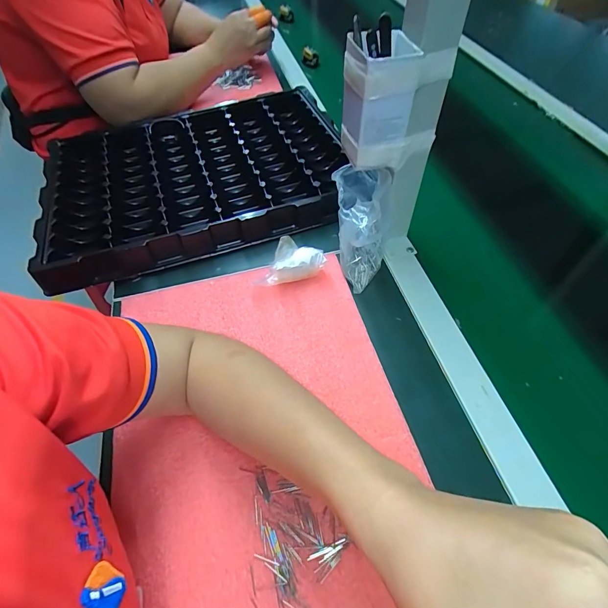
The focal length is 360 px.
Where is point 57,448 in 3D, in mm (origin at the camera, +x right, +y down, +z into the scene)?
(-137, 80, 198)

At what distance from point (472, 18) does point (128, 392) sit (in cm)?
111.6

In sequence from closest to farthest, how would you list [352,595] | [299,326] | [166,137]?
[352,595], [299,326], [166,137]

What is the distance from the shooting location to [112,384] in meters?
0.224

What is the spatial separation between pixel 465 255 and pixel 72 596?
825 mm

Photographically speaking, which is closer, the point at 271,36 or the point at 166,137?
the point at 166,137

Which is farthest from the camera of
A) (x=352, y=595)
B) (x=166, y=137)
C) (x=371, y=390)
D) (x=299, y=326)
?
(x=166, y=137)

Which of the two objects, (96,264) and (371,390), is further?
(96,264)

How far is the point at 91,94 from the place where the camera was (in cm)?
65.0

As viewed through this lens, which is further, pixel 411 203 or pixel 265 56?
pixel 265 56

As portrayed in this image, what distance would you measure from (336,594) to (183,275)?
1.216 feet

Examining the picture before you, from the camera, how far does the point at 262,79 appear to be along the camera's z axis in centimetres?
77.4

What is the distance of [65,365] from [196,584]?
0.201 metres

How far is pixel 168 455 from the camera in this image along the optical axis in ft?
1.081

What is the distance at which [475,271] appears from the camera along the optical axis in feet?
2.679

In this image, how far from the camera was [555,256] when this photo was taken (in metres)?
0.743

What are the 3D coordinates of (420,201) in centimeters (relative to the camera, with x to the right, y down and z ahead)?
(23.5, -20.7, 72.3)

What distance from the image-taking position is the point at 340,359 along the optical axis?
0.381 meters

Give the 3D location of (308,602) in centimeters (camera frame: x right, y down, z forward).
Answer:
(0.3, 22.3, 26.6)

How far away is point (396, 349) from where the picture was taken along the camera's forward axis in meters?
0.405

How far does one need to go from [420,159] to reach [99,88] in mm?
588

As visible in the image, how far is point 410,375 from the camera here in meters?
0.388

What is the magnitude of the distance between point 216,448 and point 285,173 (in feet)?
1.392
